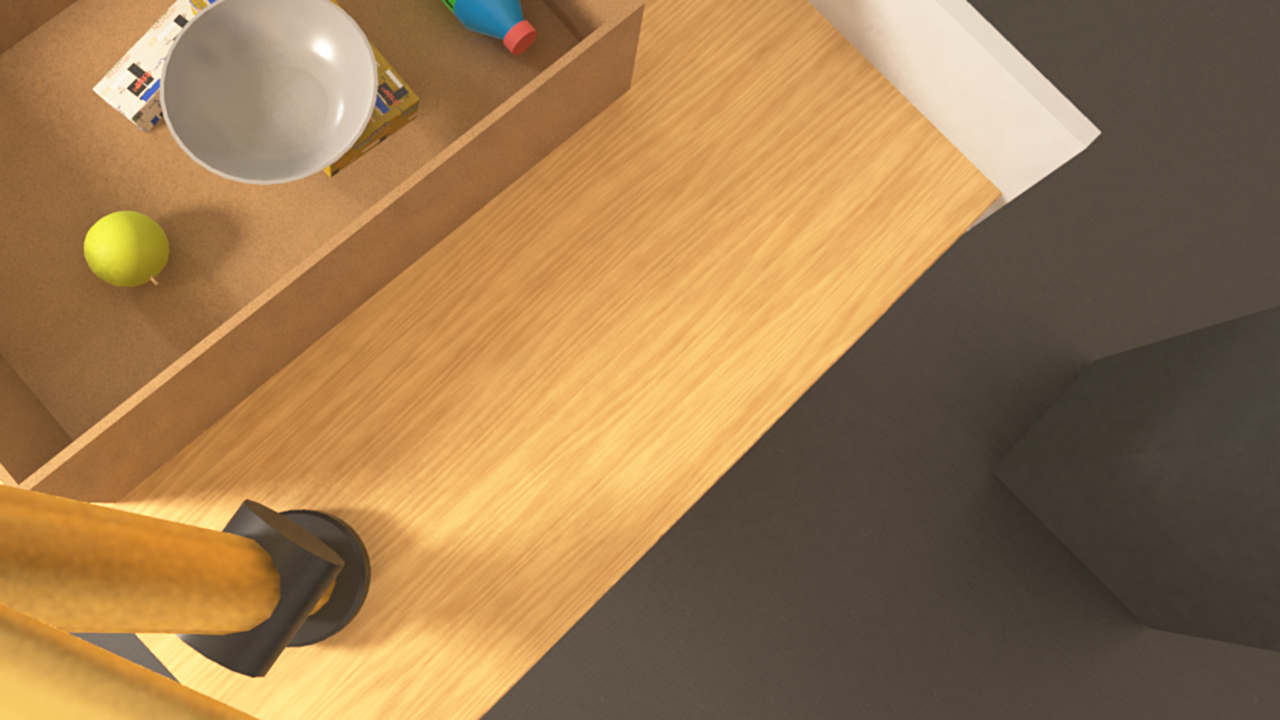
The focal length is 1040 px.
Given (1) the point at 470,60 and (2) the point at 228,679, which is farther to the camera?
(1) the point at 470,60

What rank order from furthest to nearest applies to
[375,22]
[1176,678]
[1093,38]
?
[1093,38] → [1176,678] → [375,22]

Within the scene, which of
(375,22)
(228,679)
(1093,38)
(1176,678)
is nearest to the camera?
(228,679)

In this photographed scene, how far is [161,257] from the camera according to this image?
905mm

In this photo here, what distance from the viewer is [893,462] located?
1.624m

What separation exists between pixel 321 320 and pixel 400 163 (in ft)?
0.564

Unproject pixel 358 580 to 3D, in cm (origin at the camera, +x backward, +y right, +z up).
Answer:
(-88.3, -23.8, -18.7)

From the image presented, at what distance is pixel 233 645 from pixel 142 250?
363 mm

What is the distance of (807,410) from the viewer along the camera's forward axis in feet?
5.332

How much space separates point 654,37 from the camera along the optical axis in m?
1.015

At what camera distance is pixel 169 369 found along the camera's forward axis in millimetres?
764

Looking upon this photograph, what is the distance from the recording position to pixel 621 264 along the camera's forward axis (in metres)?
0.978

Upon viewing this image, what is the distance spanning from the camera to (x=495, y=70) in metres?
0.994

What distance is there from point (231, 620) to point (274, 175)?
34.6 centimetres

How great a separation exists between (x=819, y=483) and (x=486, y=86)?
87.4 cm

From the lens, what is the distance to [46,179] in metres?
0.944

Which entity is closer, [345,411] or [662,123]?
[345,411]

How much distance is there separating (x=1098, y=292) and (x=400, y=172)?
1.210 meters

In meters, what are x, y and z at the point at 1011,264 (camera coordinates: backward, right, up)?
(-1.689, 0.602, 0.155)

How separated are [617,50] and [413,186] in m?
0.219

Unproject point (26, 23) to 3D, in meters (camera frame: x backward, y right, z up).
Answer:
(-0.949, -0.559, 0.306)

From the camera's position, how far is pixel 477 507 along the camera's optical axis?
0.934 m
